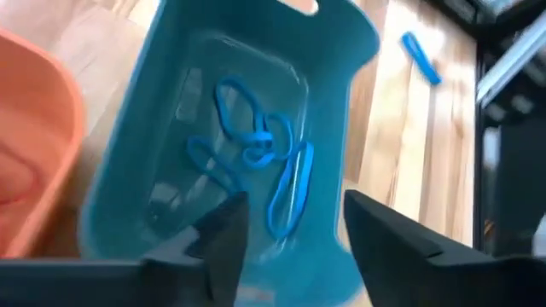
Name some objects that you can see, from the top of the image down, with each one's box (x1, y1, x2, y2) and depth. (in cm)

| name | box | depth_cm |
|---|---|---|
| teal plastic bin | [78, 0, 379, 306] | 17.9 |
| blue shoelace | [186, 77, 314, 240] | 22.8 |
| red cord | [0, 142, 39, 206] | 15.8 |

